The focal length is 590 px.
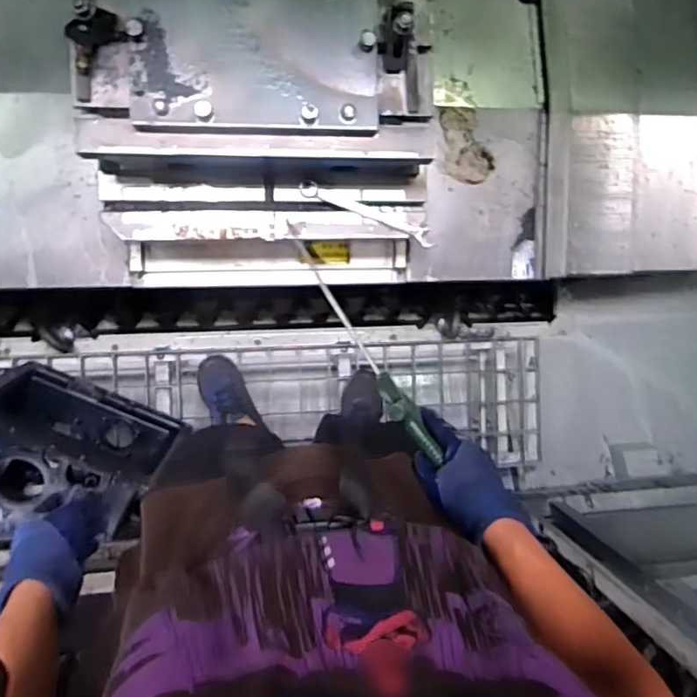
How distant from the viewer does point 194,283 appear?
1.30m

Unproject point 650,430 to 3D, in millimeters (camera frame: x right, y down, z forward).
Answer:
(844, 227, 1622)

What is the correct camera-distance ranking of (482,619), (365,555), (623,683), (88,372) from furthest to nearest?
(88,372) > (623,683) > (365,555) > (482,619)

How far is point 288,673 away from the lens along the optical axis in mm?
279

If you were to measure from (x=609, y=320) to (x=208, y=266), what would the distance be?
1114 mm

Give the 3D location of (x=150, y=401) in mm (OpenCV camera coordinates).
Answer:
(-441, 116, 1362)

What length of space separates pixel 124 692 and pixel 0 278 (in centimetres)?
115.3

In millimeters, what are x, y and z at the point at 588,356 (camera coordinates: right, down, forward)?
(670, 20, 1616)

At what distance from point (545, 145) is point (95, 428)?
1.15 metres

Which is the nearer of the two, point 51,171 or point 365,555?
point 365,555

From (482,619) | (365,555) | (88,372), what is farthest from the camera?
(88,372)

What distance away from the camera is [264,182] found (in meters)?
1.11

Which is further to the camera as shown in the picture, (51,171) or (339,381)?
(339,381)

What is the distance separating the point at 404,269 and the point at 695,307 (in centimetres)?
89.7

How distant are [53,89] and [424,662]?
1245mm

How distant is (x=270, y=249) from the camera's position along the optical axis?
1249mm

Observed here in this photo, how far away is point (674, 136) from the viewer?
1283mm

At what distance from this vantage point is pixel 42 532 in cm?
57.3

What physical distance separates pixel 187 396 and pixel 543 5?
4.244 feet

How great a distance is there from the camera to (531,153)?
125.9 centimetres

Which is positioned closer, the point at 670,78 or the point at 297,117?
the point at 297,117

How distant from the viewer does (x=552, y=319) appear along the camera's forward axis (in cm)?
166.0

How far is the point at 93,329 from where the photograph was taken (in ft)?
5.53
